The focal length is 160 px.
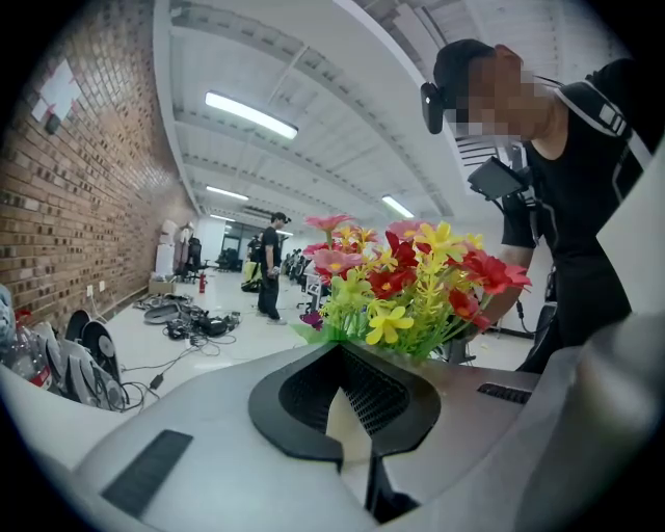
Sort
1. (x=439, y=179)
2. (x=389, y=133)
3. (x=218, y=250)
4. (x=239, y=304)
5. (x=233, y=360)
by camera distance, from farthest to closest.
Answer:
(x=218, y=250), (x=239, y=304), (x=439, y=179), (x=389, y=133), (x=233, y=360)

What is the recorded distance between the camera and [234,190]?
12.690 feet

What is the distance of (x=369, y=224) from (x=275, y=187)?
321.8 cm

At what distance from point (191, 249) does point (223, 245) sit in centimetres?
113.9

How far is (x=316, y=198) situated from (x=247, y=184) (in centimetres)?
197.7

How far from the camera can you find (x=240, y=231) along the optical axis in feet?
14.070

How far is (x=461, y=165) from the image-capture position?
7.014ft

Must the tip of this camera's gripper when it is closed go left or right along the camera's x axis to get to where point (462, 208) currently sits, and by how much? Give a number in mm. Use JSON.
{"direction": "right", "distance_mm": 2591}

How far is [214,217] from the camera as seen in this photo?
3.972 meters

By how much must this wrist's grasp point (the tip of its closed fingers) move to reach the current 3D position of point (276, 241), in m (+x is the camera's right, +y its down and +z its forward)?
(-0.856, -0.376, 1.965)

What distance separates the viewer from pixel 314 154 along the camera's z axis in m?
2.552

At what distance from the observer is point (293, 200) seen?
4363 mm

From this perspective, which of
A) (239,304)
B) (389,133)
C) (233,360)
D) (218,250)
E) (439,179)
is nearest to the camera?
(233,360)

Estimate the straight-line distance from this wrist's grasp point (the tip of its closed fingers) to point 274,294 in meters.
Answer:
2.310

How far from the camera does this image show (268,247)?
1989 mm

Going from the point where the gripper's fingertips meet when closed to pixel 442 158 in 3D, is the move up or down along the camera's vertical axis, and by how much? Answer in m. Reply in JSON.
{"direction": "up", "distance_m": 1.465}

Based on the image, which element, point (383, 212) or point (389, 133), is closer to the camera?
point (389, 133)

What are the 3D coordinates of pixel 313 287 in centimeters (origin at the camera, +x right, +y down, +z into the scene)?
(-38.4, 34.3, 237.2)

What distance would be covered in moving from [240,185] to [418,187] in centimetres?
446.4

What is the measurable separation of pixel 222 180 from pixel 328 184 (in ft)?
9.288

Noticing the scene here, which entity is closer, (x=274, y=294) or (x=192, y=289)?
(x=274, y=294)

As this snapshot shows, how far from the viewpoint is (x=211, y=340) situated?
1.257 metres

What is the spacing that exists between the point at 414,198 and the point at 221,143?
14.489ft

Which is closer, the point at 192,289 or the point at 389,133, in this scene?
the point at 389,133

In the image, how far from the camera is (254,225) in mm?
4545

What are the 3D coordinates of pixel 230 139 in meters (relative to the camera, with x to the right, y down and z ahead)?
(-1.958, -2.269, 2.059)

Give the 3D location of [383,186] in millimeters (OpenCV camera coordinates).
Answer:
(1051, -1820, 3356)
